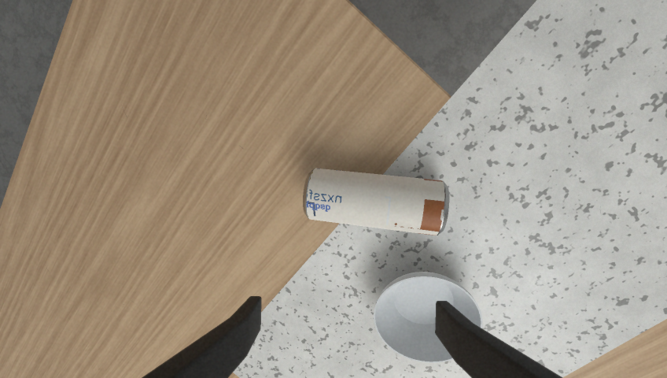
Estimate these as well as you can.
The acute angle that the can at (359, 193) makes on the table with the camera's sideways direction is 3 degrees.
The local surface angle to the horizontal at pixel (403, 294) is 0 degrees.
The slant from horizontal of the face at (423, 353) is 71 degrees.
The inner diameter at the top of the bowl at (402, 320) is 4.2 in.
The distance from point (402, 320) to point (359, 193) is 7.3 in.
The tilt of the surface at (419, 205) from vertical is 69 degrees.
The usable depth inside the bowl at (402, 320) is 1.3 in.
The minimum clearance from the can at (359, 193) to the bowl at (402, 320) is 1.7 in.
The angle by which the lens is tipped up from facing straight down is 21 degrees.
